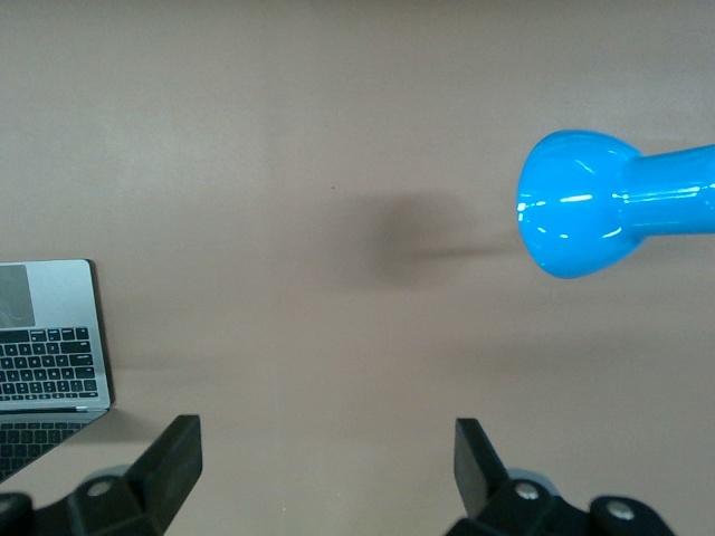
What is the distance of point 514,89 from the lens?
1.774ft

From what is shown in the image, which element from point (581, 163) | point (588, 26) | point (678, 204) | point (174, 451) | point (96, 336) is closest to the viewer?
point (174, 451)

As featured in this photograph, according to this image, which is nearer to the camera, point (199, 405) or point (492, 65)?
point (492, 65)

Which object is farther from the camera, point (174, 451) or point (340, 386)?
point (340, 386)

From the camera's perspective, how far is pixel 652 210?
0.891 feet

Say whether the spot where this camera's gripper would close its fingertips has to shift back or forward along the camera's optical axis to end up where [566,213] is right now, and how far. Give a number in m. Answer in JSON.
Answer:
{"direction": "forward", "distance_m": 0.148}

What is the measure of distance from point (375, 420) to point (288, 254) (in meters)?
0.262

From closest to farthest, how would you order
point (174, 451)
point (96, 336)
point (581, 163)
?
point (174, 451), point (581, 163), point (96, 336)

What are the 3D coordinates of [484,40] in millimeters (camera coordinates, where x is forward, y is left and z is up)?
(532, -154, 284)

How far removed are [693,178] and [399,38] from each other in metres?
0.392

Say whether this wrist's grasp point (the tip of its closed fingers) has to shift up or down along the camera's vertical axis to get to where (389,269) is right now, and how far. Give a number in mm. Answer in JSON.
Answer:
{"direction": "up", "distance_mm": 60}

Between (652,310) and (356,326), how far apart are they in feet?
1.319

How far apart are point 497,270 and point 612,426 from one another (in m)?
0.282

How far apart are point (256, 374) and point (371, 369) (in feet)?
0.522

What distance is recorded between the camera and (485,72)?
0.538 metres

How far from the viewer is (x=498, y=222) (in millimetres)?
565

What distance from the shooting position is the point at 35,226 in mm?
567

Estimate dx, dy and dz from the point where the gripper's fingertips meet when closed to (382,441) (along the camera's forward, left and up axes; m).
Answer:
(0.447, -0.042, -0.184)

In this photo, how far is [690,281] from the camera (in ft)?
1.885

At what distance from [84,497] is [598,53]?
0.650m

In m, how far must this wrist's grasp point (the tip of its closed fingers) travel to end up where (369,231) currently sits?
0.419

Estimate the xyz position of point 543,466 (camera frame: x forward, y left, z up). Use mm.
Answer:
(615, -263, -282)

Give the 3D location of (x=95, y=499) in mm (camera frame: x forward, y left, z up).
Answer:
(100, 62, -54)

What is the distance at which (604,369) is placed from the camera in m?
0.593

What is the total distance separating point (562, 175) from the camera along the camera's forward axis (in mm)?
316

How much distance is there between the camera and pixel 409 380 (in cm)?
59.7

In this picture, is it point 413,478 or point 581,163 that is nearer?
point 581,163
